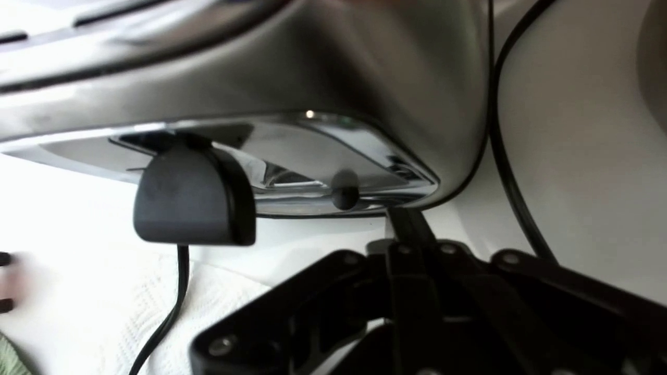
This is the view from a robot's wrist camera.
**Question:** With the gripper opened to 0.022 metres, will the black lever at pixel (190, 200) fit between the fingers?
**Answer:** No

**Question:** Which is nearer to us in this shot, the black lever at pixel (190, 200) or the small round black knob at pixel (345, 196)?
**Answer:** black lever

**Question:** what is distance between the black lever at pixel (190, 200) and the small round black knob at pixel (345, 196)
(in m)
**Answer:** 0.086

